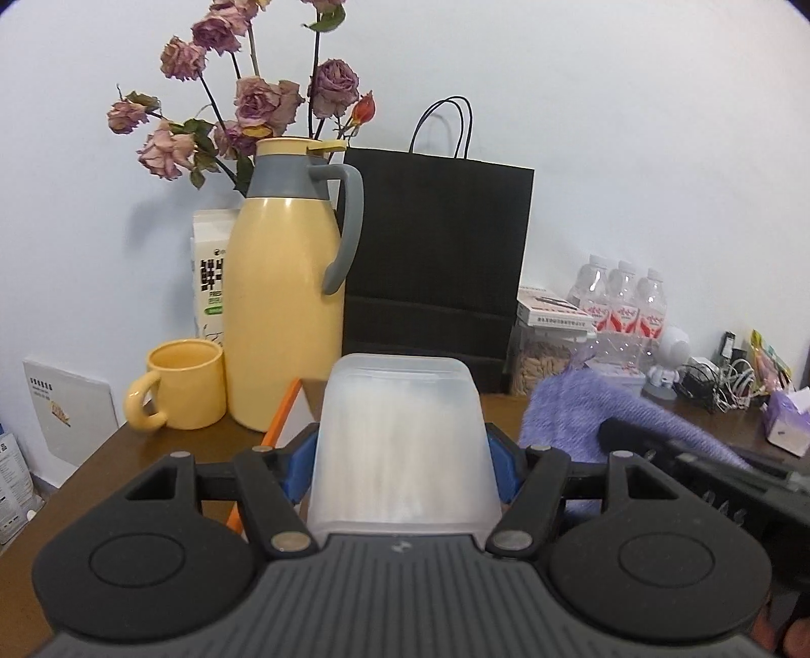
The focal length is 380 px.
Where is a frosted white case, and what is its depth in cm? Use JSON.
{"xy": [403, 462], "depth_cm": 10.6}
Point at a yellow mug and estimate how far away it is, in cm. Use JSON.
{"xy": [184, 378], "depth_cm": 34.9}
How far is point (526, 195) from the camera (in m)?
0.441
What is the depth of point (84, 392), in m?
0.686
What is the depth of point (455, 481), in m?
0.103
